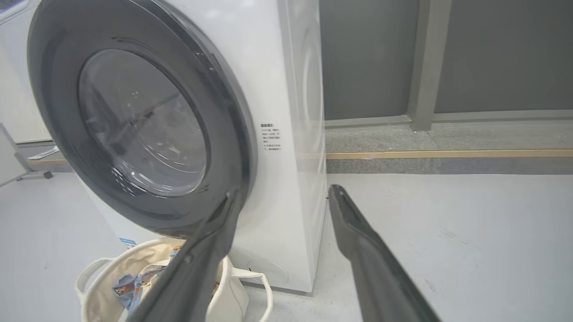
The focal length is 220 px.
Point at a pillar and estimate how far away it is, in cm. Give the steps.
Position in the image: (422, 62)
Edge pixels: (414, 63), (441, 66)
Span in the image = √((441 - 414)² + (66 - 63)²) = 27 px
True span ≈ 11.5 cm
Distance from the camera = focal length · true span / span in the image = 220 · 11.5 / 27 = 93.7 cm
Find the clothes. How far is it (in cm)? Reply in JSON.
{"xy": [125, 285], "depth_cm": 49.4}
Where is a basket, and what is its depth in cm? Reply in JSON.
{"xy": [101, 297], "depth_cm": 45.6}
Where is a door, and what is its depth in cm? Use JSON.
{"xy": [57, 111], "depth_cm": 45.2}
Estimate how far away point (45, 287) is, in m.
0.73
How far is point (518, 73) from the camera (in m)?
0.95
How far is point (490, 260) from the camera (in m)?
0.58
